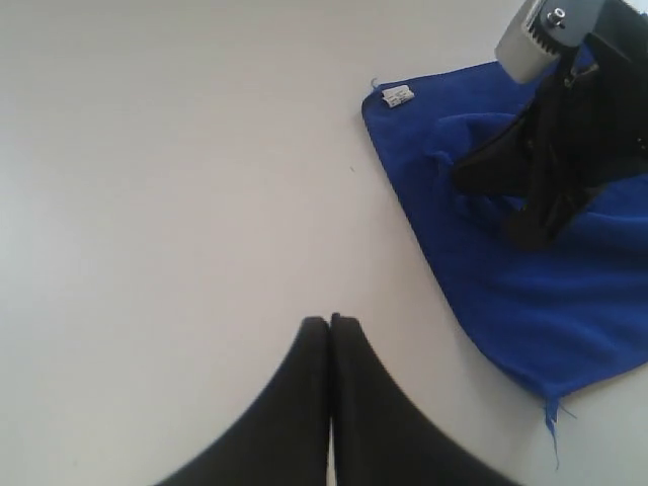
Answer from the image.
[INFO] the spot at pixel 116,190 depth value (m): 0.399
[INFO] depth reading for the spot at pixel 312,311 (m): 0.357
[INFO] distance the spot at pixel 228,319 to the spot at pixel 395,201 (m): 0.162
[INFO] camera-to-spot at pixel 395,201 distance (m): 0.407
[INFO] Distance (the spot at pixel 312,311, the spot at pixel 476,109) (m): 0.238
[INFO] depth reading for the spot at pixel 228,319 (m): 0.351
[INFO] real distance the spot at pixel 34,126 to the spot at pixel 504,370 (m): 0.418
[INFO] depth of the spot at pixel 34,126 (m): 0.426
